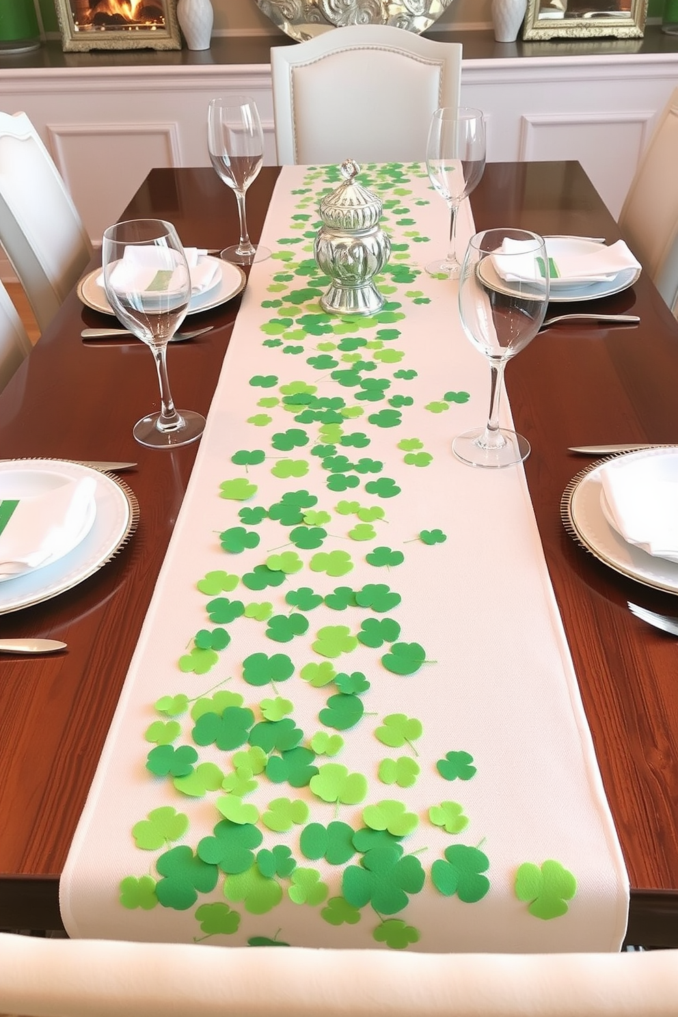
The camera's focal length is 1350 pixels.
Check whether the width of the white table runner located at (x=348, y=653) is under 0.97 m. Write 1 for yes and 0 for no. 1
how long the white dinner plate located at (x=197, y=301) is? Roughly 0.24 m at its longest.
Length of the folded white napkin located at (x=563, y=264)? My estimate is 0.21 m.
Looking at this photo, is the white table runner located at (x=348, y=653) or the folded white napkin located at (x=563, y=264) farther from where the picture was taken? The folded white napkin, by depth.
